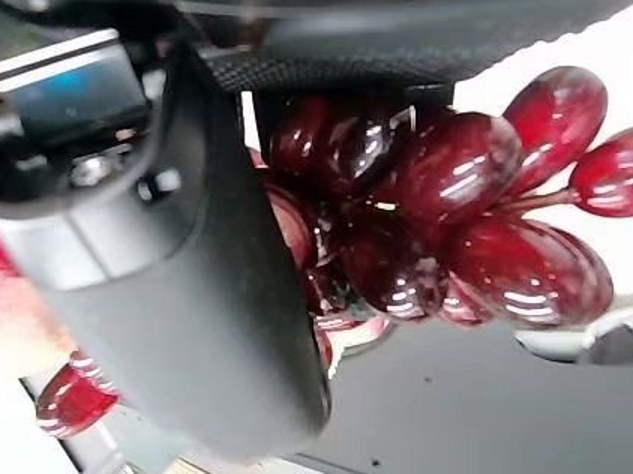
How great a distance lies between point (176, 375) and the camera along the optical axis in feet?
0.201

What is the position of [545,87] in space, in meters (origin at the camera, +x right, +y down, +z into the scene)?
(0.052, -0.034, 0.107)

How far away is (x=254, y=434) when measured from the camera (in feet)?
0.246

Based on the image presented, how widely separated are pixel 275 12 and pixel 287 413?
0.061 meters

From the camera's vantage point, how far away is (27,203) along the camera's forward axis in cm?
4.7

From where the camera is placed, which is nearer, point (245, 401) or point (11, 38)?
point (11, 38)

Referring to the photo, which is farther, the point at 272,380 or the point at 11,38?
the point at 272,380

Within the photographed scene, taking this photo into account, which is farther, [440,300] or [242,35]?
[440,300]

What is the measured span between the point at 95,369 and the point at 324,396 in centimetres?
6.7

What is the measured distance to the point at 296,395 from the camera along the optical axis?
0.251ft

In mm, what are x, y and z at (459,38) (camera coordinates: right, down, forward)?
(19, -26, 61)

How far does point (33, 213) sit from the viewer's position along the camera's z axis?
0.046m

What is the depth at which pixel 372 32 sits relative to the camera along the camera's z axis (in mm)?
58

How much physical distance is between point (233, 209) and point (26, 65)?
0.028 m

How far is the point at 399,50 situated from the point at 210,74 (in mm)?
27

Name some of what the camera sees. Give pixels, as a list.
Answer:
- red grapes [458, 213]

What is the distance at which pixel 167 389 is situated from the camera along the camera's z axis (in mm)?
63

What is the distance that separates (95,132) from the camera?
52mm
